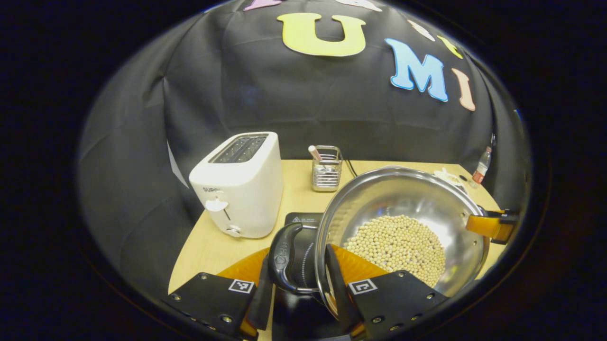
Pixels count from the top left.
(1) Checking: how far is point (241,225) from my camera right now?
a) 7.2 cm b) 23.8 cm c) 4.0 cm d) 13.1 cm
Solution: b
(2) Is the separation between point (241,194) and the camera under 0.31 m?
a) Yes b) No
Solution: a
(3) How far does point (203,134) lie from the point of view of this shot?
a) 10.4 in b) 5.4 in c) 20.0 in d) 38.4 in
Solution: c
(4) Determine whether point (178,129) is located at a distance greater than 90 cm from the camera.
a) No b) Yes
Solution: a
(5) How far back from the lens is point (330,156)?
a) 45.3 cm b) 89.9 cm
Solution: a
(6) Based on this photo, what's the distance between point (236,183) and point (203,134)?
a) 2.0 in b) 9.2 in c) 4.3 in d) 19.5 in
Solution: d
